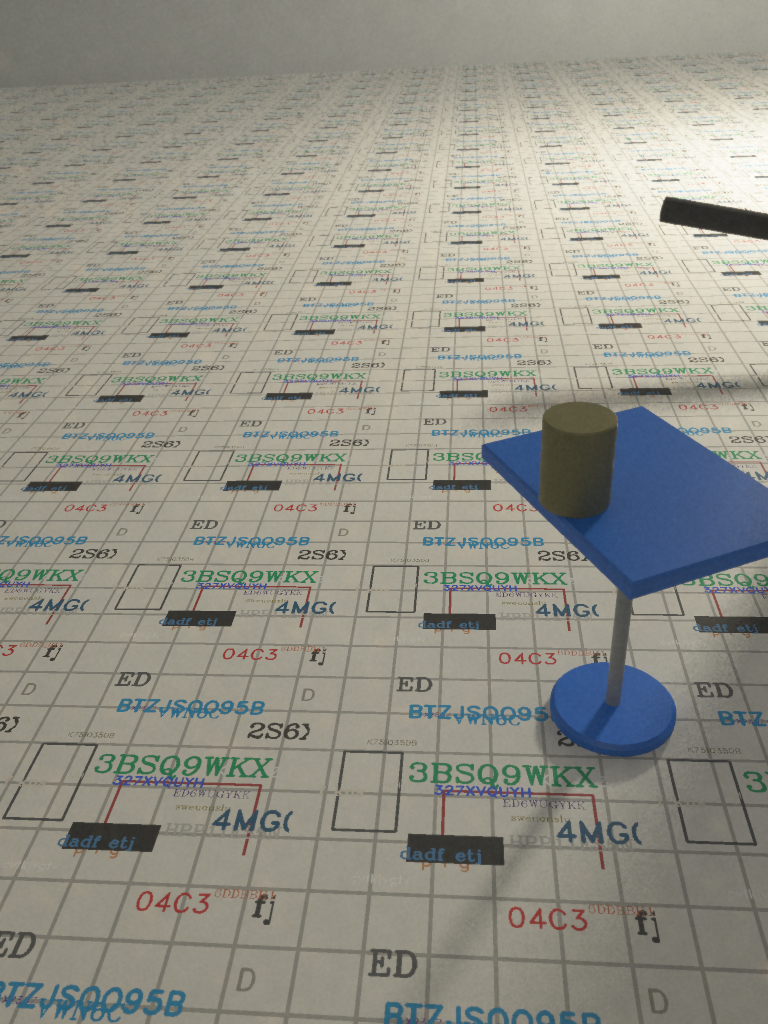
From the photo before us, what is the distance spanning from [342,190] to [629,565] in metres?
1.232

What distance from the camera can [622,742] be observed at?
16.26 inches

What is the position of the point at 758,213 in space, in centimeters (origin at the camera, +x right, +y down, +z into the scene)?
(32.7, -26.0, 77.9)

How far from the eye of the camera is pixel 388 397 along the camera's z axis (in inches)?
29.95

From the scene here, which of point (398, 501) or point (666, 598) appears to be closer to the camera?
point (666, 598)

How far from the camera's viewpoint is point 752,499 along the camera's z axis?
13.86 inches

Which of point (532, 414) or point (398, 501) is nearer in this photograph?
point (398, 501)

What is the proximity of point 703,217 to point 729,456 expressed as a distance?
25.7 cm

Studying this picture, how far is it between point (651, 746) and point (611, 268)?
73.2 centimetres

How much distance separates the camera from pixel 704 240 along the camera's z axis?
1092 mm

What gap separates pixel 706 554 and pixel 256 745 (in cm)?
23.2

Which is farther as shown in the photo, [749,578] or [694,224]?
[694,224]

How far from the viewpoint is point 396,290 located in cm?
99.5

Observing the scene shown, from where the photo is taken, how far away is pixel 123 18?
276.6 centimetres

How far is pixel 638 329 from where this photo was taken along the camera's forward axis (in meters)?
0.860

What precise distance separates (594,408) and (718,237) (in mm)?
877

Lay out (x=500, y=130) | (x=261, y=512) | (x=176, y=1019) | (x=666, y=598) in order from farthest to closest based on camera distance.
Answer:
(x=500, y=130) > (x=261, y=512) > (x=666, y=598) > (x=176, y=1019)

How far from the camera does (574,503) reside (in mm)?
343

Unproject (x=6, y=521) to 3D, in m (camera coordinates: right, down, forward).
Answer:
(-0.263, 0.007, 0.623)

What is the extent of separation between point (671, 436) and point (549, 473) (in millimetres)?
88

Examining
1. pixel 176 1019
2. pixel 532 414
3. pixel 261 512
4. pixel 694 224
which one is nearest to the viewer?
pixel 176 1019

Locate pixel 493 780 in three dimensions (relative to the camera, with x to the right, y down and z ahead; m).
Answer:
(0.050, 0.123, 0.408)

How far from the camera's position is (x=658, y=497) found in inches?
14.05
